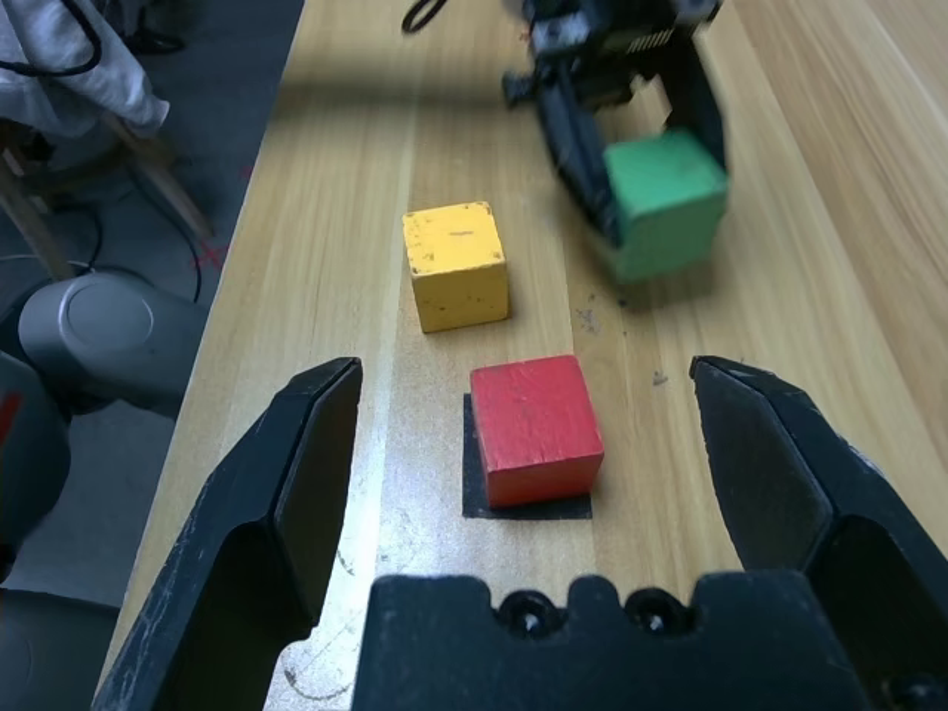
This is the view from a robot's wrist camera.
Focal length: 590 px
Measured across, the red block comes to 4.0 centimeters.
From the lens, the red block is about 19.6 centimeters away.
